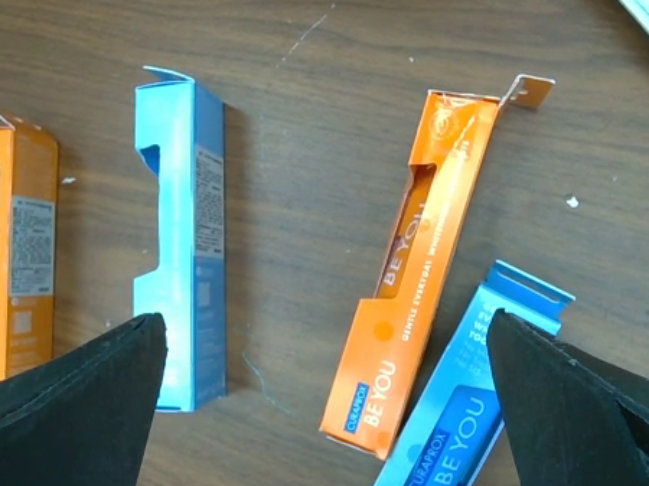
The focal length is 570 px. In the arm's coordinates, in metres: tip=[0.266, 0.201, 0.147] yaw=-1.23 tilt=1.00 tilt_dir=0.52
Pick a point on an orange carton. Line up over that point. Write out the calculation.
Orange carton: pixel (391, 328)
Spot straight below the gripper: (387, 320)
Error right in the picture ≈ 0.002 m
Error up in the picture ≈ -0.003 m
Picture right, in the arm's axes = (cos(yaw), sin(yaw)) = (cos(-1.23), sin(-1.23)) = (0.334, -0.942)
Picture up, in the arm's axes = (-sin(yaw), cos(yaw)) = (0.942, 0.334)
Move = error right · picture right + error up · picture up = 0.002 · (0.334, -0.942) + (-0.003) · (0.942, 0.334) = (-0.002, -0.003) m
Target = tip + move = (0.266, 0.201) + (-0.002, -0.003) = (0.264, 0.198) m
Distance to move = √((-0.002)² + (-0.003)²) = 0.004 m
Lined up before moving (within 0.02 m)? 0.004 < 0.02, so yes
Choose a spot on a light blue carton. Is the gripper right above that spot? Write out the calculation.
Light blue carton: pixel (179, 117)
Spot straight below the gripper: (387, 320)
Error right in the picture ≈ -0.098 m
Error up in the picture ≈ 0.096 m
Picture right, in the arm's axes = (cos(yaw), sin(yaw)) = (cos(-1.23), sin(-1.23)) = (0.334, -0.942)
Picture up, in the arm's axes = (-sin(yaw), cos(yaw)) = (0.942, 0.334)
Move = error right · picture right + error up · picture up = -0.098 · (0.334, -0.942) + 0.096 · (0.942, 0.334) = (0.058, 0.124) m
Target = tip + move = (0.266, 0.201) + (0.058, 0.124) = (0.324, 0.325) m
Distance to move = √(0.058² + 0.124²) = 0.137 m
Lined up (within 0.02 m)? 0.137 ≥ 0.02, so no
